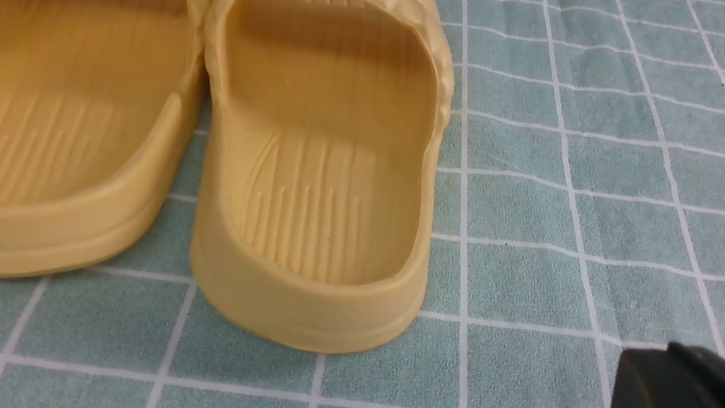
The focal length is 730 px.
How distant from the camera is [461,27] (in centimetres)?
39.9

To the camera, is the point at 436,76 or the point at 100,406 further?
the point at 436,76

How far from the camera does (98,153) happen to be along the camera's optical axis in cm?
27.4

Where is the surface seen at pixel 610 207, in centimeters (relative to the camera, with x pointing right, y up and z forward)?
(10.5, -0.2, 31.0)

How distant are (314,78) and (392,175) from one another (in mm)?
71

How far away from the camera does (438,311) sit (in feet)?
0.844

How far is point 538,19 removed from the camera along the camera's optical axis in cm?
41.8

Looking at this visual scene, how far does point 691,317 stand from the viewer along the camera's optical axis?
270 millimetres

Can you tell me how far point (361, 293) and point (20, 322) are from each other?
110mm

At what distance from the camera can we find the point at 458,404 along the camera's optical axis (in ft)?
0.759

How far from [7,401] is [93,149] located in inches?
3.82

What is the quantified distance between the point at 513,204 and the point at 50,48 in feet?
0.674

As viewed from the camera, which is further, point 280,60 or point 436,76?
point 280,60

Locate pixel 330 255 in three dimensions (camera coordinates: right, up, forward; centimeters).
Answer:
(-1.1, -1.8, 25.3)

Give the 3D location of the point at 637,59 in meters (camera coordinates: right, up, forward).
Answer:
(0.149, 0.078, 0.399)

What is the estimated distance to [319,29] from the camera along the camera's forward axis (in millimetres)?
348

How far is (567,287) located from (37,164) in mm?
197

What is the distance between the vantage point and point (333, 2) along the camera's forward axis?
0.353m

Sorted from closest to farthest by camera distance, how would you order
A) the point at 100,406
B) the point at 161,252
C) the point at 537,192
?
the point at 100,406 → the point at 161,252 → the point at 537,192

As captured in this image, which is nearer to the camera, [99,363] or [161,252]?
[99,363]

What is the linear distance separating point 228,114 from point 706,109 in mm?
243

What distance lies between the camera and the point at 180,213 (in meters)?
0.278

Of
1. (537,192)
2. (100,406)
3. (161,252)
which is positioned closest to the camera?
(100,406)
